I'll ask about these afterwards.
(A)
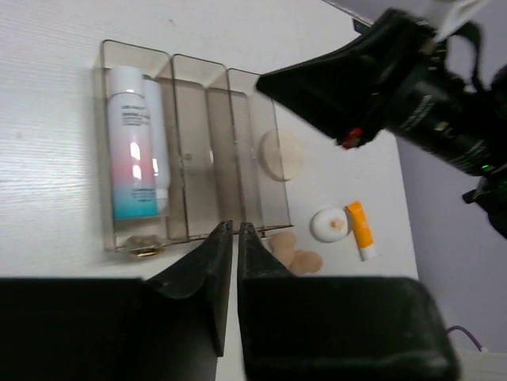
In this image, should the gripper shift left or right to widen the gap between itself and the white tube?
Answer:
Right
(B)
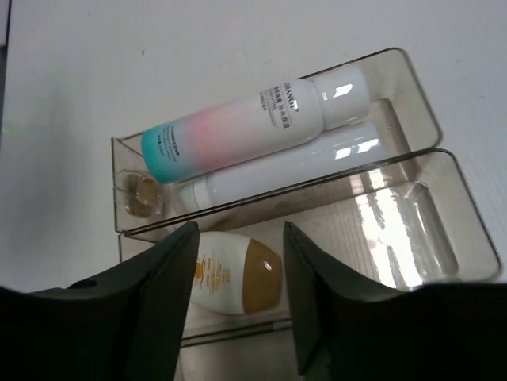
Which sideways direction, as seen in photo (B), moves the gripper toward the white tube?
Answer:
Right
